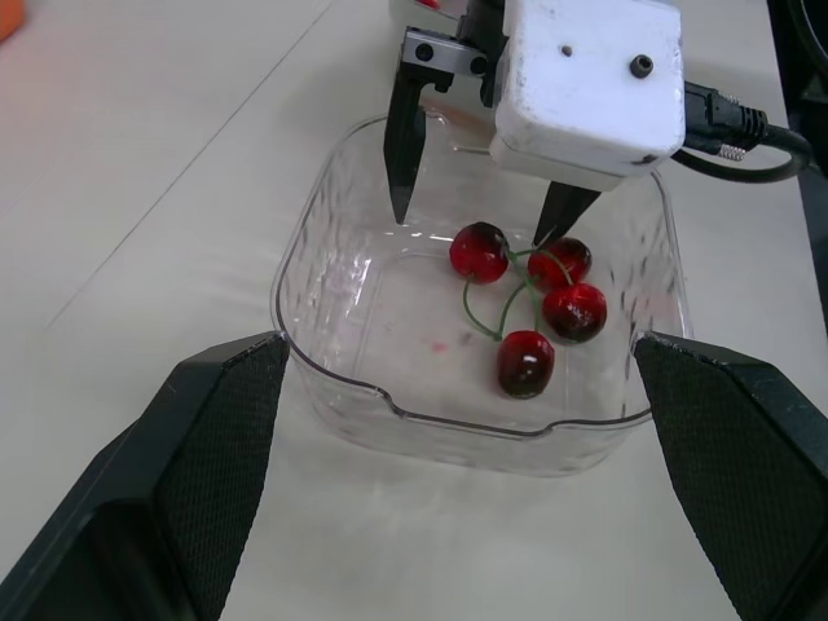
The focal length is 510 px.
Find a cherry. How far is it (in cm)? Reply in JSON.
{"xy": [479, 251], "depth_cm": 26.8}
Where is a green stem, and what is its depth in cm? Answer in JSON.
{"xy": [489, 333], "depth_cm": 26.4}
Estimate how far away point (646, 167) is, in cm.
13.4
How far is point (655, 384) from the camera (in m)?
0.095
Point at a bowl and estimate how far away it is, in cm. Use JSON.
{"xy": [392, 356], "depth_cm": 25.5}
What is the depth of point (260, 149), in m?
0.340
